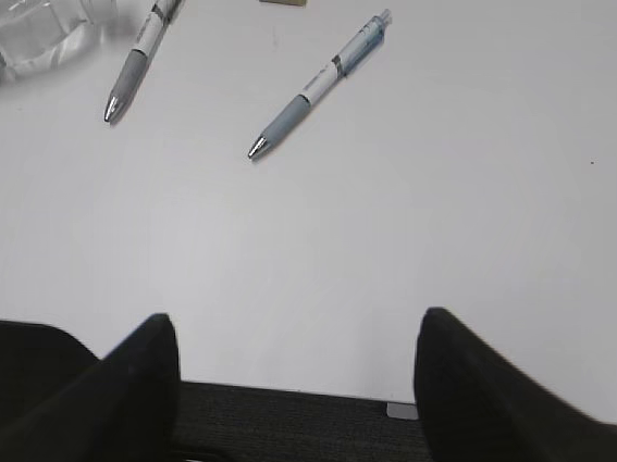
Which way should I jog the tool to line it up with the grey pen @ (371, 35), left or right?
Right.
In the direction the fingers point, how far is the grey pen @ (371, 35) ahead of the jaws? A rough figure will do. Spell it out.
Twenty-nine centimetres.
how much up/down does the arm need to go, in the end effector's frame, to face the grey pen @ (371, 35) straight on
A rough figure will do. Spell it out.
Up by five centimetres.
